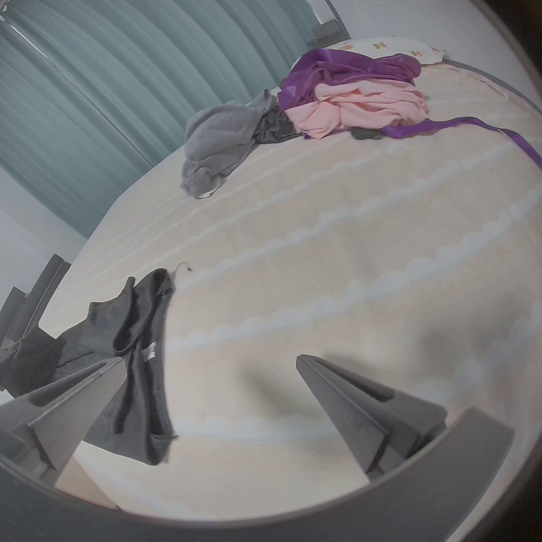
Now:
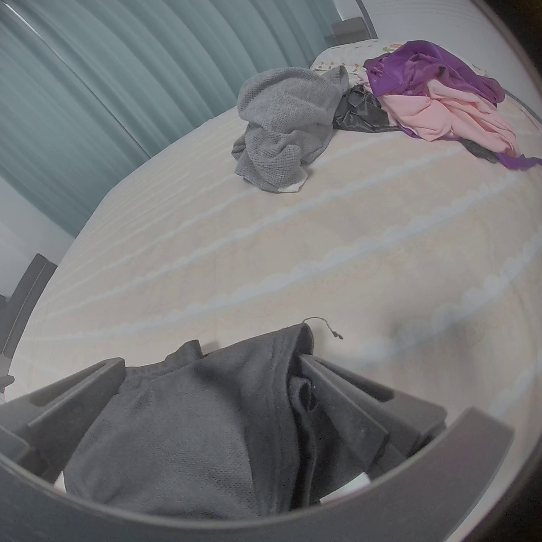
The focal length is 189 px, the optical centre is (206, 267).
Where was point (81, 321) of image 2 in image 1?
[87, 291]
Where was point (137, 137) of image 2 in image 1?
[140, 147]
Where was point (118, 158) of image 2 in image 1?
[124, 166]
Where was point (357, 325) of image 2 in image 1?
[200, 264]
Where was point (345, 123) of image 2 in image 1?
[262, 138]
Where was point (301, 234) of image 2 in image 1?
[197, 222]
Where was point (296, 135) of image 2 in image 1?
[211, 159]
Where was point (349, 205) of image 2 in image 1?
[227, 202]
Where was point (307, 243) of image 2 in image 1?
[197, 227]
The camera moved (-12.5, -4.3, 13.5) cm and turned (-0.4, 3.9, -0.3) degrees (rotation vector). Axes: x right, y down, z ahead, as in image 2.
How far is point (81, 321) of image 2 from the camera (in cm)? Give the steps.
Same point in image 1: (87, 291)
Lens distortion: too large to triangulate
Estimated depth ≈ 32.1 cm
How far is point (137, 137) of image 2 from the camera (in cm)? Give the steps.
Same point in image 1: (140, 147)
Lens distortion: too large to triangulate
Estimated depth ≈ 123.1 cm
